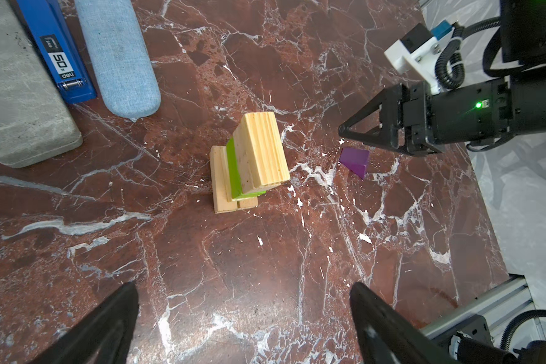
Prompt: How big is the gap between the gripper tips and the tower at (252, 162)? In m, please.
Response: 0.106 m.

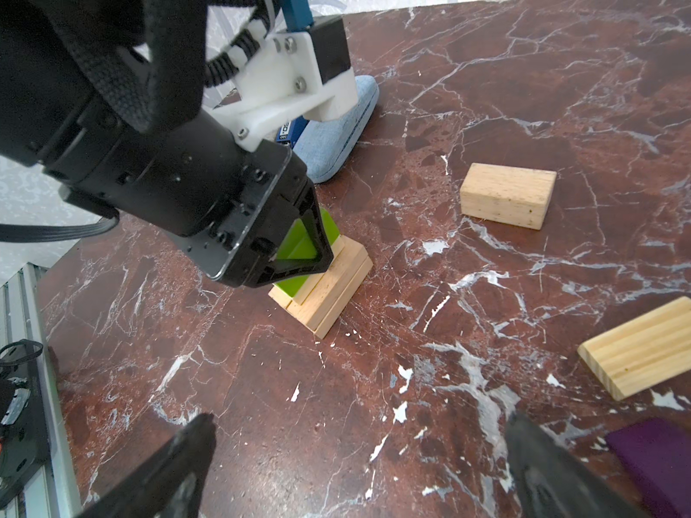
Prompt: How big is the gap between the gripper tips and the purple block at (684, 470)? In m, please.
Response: 0.151 m.

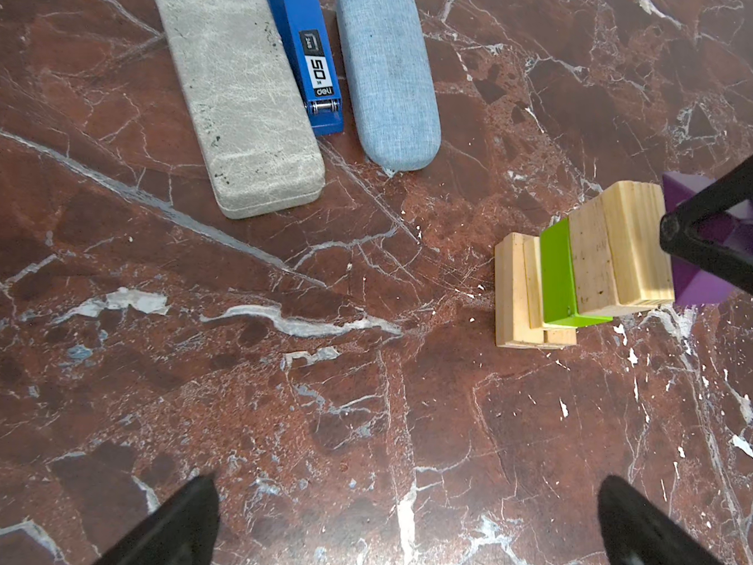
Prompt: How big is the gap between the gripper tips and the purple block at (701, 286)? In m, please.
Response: 0.159 m.

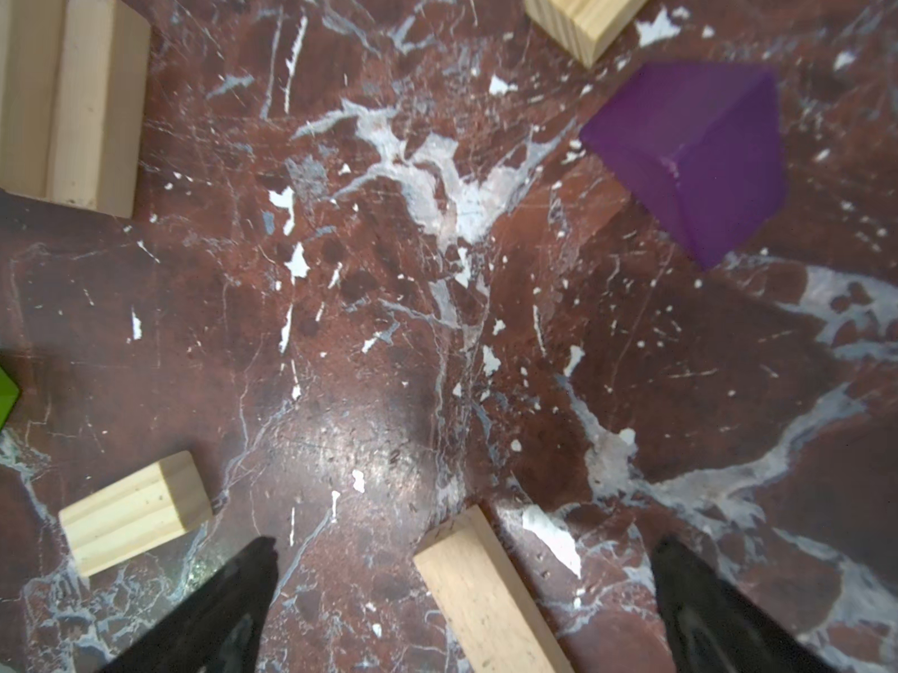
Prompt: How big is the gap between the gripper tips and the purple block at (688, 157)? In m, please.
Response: 0.108 m.

